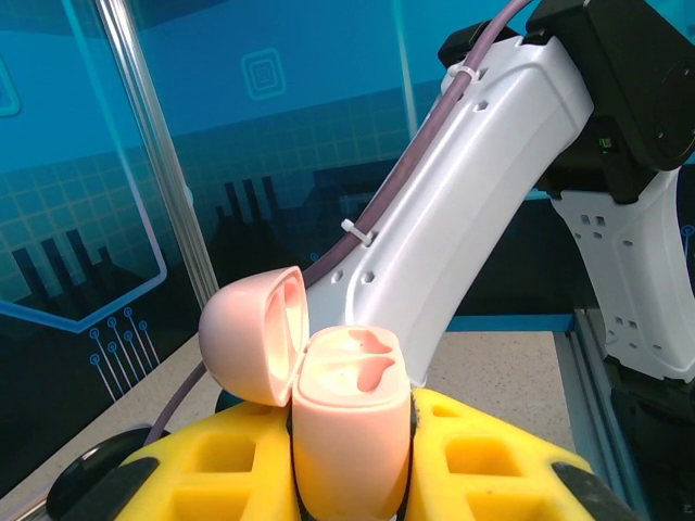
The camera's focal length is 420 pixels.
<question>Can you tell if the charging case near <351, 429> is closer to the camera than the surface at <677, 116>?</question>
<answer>yes</answer>
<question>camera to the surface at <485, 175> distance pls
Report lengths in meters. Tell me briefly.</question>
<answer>Along the camera's viewing axis, the surface at <485, 175> is 0.184 meters out.</answer>
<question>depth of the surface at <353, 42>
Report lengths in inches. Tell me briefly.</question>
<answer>The camera sees the surface at <353, 42> at a depth of 26.0 inches.</answer>
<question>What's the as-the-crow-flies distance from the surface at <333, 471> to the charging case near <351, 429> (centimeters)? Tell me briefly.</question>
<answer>From the surface at <333, 471> to the charging case near <351, 429> it is 0.8 centimeters.</answer>
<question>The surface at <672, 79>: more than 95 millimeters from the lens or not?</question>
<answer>yes</answer>
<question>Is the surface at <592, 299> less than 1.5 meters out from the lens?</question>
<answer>yes</answer>
